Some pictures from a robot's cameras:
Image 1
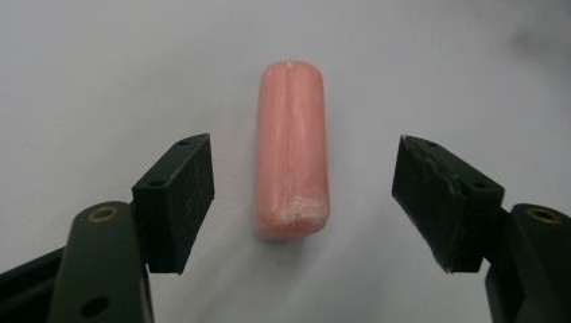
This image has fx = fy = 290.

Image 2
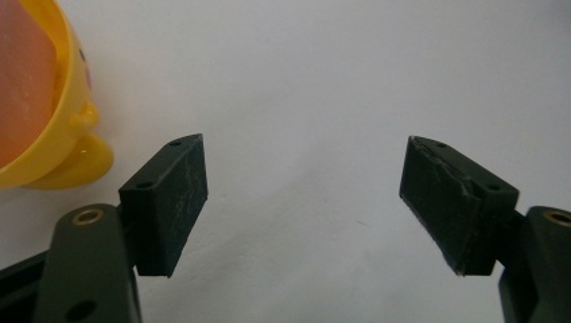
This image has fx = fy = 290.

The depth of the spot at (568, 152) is 0.21 meters.
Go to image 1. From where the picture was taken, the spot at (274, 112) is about 0.13 meters away.
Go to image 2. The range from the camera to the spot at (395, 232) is 0.16 meters.
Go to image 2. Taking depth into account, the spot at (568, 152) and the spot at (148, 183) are 0.28 meters apart.
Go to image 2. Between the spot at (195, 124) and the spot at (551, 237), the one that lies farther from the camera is the spot at (195, 124).
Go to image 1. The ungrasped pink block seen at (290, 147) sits 0.12 meters from the camera.
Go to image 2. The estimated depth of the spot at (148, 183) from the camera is 0.08 meters.
